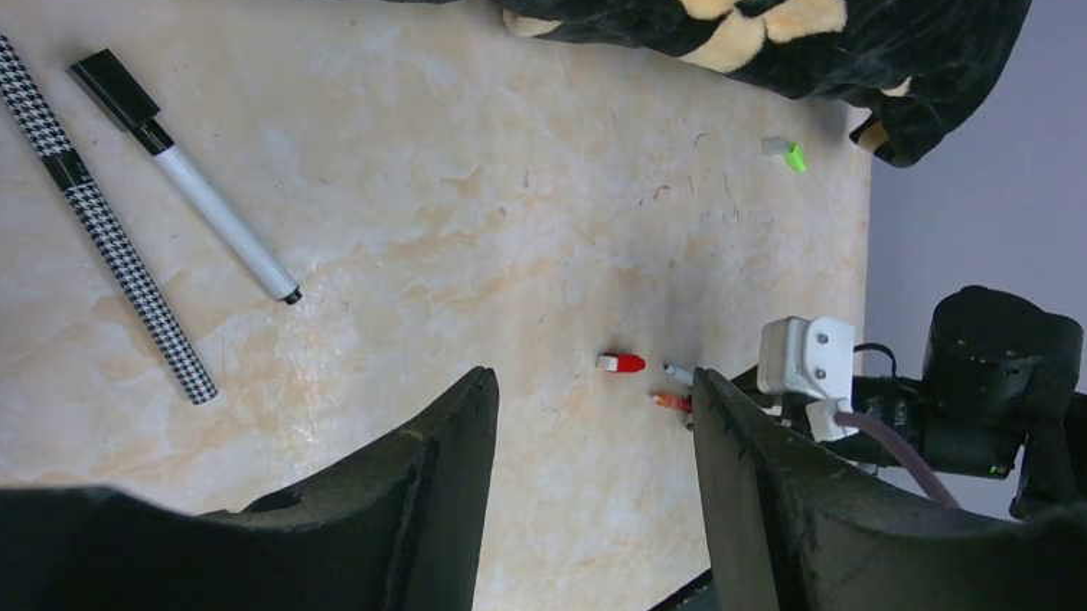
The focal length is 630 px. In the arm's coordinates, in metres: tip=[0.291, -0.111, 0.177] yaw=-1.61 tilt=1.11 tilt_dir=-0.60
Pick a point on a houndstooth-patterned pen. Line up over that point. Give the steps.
Houndstooth-patterned pen: pixel (42, 133)
Spot straight below the gripper: (304, 345)
Error right in the image ≈ -0.086 m
Error up in the image ≈ 0.071 m
Image right, in the arm's axes = (cos(yaw), sin(yaw)) = (cos(-1.61), sin(-1.61)) = (-0.039, -0.999)
Image up, in the arm's axes = (-sin(yaw), cos(yaw)) = (0.999, -0.039)
Move = error right × image right + error up × image up = -0.086 × (-0.039, -0.999) + 0.071 × (0.999, -0.039) = (0.074, 0.083) m
Goal = tip + move = (0.291, -0.111) + (0.074, 0.083) = (0.365, -0.028) m
Distance to move = √(0.074² + 0.083²) = 0.111 m
Lined up already (within 0.02 m)? 0.111 ≥ 0.02, so no
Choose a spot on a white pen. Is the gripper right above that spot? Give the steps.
White pen: pixel (101, 75)
Spot straight below the gripper: (304, 345)
Error right in the image ≈ -0.073 m
Error up in the image ≈ 0.091 m
Image right, in the arm's axes = (cos(yaw), sin(yaw)) = (cos(-1.61), sin(-1.61)) = (-0.039, -0.999)
Image up, in the arm's axes = (-sin(yaw), cos(yaw)) = (0.999, -0.039)
Move = error right × image right + error up × image up = -0.073 × (-0.039, -0.999) + 0.091 × (0.999, -0.039) = (0.094, 0.069) m
Goal = tip + move = (0.291, -0.111) + (0.094, 0.069) = (0.385, -0.042) m
Distance to move = √(0.094² + 0.069²) = 0.117 m
Lined up (within 0.02 m)? 0.117 ≥ 0.02, so no
